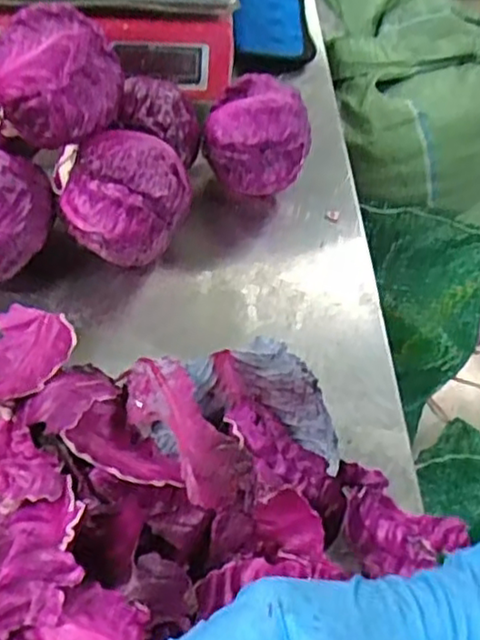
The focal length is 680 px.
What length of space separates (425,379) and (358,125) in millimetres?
398

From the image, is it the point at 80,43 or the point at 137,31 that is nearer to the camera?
the point at 80,43

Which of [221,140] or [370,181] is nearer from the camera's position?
[221,140]

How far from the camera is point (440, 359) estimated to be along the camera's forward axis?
104.5cm

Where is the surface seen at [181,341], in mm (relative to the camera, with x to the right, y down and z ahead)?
(-45, 16, 518)

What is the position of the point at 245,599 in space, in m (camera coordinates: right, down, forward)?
(0.002, 0.099, 0.246)

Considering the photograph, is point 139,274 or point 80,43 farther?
point 139,274

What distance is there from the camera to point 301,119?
0.566 meters

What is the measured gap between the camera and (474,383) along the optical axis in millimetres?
1486

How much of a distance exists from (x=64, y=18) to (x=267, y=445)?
0.334 meters

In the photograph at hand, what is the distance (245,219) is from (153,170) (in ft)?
0.490

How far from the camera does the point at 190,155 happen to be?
571 mm

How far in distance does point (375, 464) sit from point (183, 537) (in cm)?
15.4

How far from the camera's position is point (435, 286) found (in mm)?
1056

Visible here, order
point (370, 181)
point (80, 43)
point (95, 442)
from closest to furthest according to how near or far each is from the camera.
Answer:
point (95, 442), point (80, 43), point (370, 181)

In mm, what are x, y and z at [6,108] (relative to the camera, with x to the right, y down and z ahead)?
(-167, -151, 476)

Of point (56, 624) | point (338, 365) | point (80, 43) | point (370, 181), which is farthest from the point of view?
point (370, 181)

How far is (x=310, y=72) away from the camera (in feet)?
2.413

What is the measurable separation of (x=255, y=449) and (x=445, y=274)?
0.725 metres

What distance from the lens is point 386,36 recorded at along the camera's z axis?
100.4 centimetres

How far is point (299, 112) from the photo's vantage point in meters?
0.562

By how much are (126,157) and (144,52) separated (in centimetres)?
19.7

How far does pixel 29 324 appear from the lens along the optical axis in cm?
45.6
